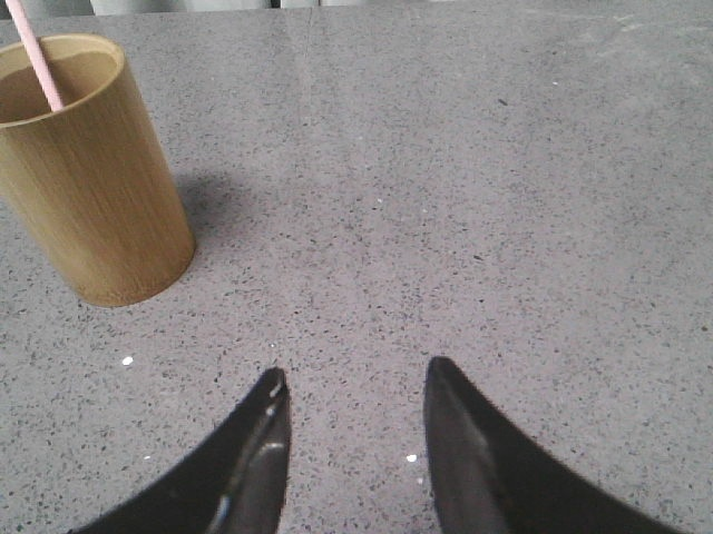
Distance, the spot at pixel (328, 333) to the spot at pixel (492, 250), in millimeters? 117
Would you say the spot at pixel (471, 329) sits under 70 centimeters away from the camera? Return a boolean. True
